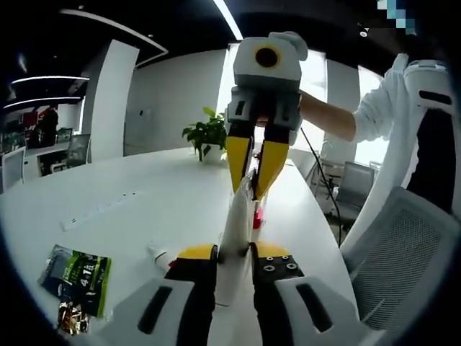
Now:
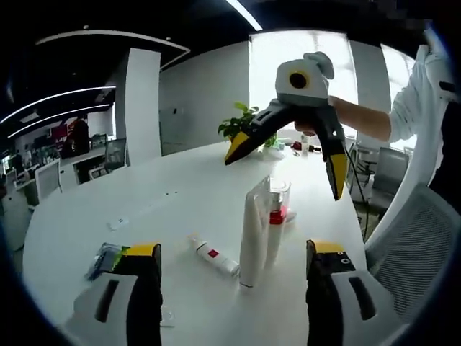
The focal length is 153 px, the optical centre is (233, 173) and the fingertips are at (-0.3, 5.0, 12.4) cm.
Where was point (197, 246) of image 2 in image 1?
[155, 256]
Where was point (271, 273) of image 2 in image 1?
[240, 289]
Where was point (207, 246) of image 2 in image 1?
[167, 255]
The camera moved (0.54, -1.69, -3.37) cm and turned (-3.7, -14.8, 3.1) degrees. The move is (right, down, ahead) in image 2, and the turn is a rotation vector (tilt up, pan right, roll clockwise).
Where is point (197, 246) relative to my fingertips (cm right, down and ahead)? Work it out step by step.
Same point in image 1: (155, 256)
Lens distortion: too large to triangulate
Estimated depth ≈ 25.5 cm
Right of the camera ≈ -6.8 cm
Down from the camera ≈ 13.7 cm
Offset = (right, down, depth) − fingertips = (-6.8, 13.7, 25.5) − (-0.3, 5.0, 12.4) = (-6.5, 8.7, 13.1) cm
Between the fingers? no
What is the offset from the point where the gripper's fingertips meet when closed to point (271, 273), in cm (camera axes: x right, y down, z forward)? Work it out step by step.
Same point in image 1: (240, 289)
Lens distortion: too large to triangulate
Estimated depth ≈ 21.8 cm
Right of the camera ≈ 6.5 cm
Down from the camera ≈ 17.4 cm
Offset = (right, down, depth) − fingertips = (6.5, 17.4, 21.8) − (-0.3, 5.0, 12.4) = (6.8, 12.4, 9.4) cm
Between the fingers? no
